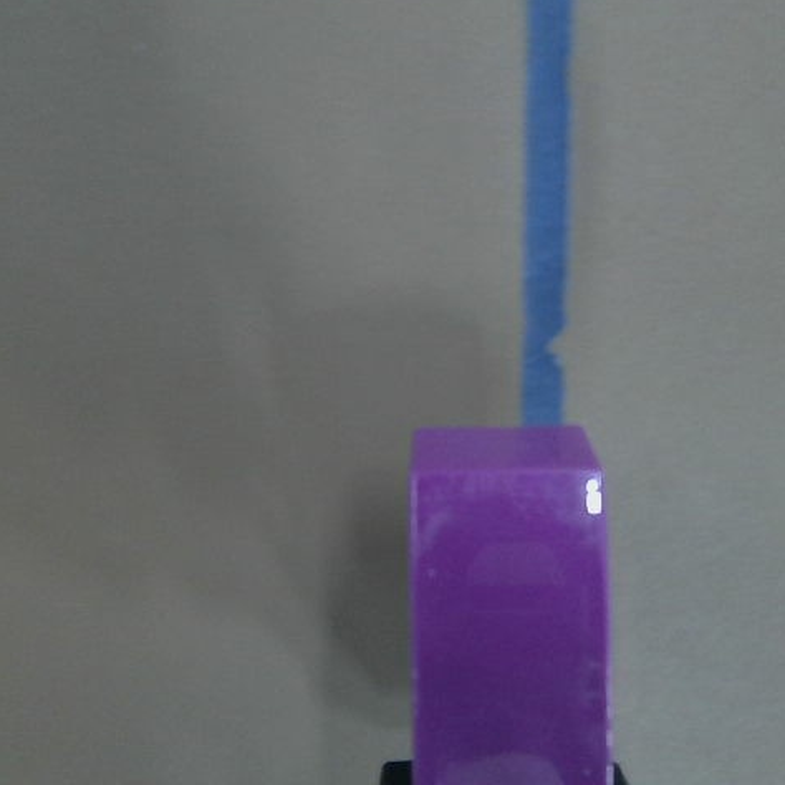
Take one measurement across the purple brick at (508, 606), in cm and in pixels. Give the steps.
Actual span: about 3.1 cm
Edges: (413, 607), (607, 605)
Span in the image = sqrt((607 - 413)^2 + (607 - 605)^2) = 194 px
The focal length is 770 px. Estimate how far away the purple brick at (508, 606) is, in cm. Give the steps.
Distance = focal length * actual span / span in the image = 770 * 3.1 / 194 = 12.3 cm
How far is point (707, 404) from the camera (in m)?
0.180
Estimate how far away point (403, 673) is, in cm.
18.9
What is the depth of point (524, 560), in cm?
12.1
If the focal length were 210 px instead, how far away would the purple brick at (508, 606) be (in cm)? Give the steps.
Distance = focal length * actual span / span in the image = 210 * 3.1 / 194 = 3.4 cm
